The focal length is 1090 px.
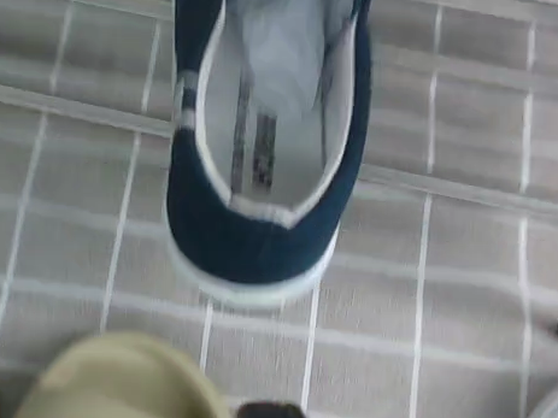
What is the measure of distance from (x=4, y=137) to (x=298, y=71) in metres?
0.170

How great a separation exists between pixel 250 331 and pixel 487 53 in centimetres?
18.5

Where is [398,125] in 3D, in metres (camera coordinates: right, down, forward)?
(0.057, -0.040, 0.540)

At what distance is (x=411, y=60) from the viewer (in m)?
0.548

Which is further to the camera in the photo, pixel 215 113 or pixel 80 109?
pixel 80 109

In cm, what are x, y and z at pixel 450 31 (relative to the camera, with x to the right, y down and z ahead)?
(8.4, -8.8, 56.2)

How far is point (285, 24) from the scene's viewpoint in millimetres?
434

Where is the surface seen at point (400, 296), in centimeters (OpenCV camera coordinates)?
(5.5, 4.0, 51.1)

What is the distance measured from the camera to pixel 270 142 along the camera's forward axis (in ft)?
1.377

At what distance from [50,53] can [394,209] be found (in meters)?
0.185

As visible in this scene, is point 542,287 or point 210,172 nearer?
point 210,172

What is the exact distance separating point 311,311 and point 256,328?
2.7cm

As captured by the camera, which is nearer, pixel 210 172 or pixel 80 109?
pixel 210 172

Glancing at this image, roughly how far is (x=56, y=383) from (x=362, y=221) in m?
0.165

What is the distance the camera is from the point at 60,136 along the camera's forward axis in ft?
1.731

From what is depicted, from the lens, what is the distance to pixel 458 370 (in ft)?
1.639

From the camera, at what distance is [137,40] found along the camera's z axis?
1.787 feet

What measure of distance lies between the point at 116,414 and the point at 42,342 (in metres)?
0.076

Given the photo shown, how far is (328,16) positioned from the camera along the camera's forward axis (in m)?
0.439

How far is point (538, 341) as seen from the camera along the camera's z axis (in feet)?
1.671

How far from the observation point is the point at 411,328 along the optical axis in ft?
1.656
